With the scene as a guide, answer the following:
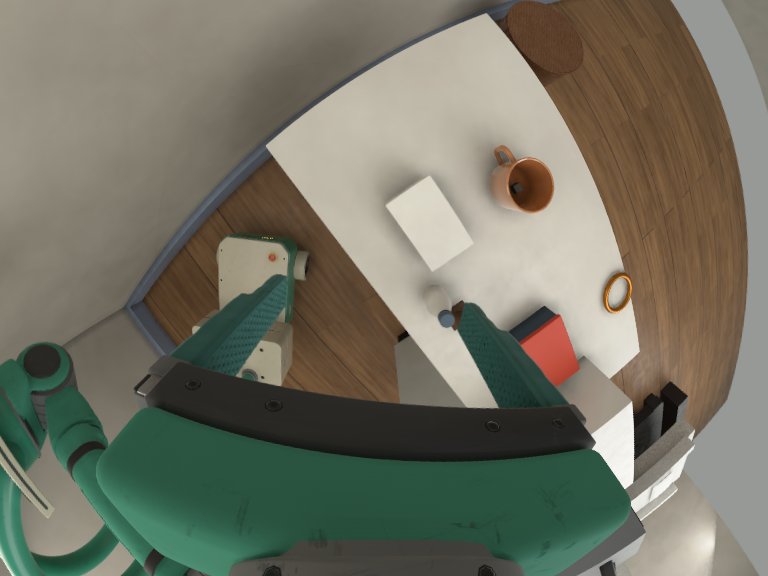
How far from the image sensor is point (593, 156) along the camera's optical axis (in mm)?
1273

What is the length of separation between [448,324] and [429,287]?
0.121 m

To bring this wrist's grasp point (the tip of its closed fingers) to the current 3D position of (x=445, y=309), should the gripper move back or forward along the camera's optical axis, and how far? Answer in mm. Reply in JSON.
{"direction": "forward", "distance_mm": 287}

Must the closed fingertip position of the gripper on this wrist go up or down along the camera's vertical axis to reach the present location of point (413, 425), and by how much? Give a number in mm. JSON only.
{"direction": "down", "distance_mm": 23}

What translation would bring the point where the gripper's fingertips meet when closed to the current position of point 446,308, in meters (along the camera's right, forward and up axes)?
(0.115, 0.290, -0.024)

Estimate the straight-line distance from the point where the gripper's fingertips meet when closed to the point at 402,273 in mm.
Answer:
379

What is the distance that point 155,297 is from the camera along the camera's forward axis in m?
1.484

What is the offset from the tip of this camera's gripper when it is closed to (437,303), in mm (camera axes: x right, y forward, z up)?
(101, 305, -16)

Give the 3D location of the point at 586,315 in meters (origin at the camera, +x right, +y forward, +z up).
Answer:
(0.520, 0.625, -0.071)

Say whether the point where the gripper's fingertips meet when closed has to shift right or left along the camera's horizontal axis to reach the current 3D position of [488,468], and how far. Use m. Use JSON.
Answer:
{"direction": "right", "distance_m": 0.030}

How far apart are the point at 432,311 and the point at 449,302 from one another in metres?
0.036

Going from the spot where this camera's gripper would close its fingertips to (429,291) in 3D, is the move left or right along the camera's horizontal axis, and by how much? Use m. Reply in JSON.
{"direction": "right", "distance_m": 0.094}

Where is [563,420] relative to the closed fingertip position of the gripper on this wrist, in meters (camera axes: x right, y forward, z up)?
(0.063, -0.134, -0.030)

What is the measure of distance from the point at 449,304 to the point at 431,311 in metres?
0.035

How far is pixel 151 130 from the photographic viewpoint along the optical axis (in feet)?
1.671

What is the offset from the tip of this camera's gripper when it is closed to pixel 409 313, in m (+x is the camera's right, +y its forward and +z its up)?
(0.060, 0.402, -0.042)

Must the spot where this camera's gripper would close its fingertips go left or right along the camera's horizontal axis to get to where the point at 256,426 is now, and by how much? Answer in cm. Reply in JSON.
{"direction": "left", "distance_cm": 2.3}

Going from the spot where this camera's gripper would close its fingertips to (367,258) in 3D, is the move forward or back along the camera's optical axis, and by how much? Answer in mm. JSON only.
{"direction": "forward", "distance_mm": 364}

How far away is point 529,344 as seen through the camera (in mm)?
561

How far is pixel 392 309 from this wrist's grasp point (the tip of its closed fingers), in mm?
400
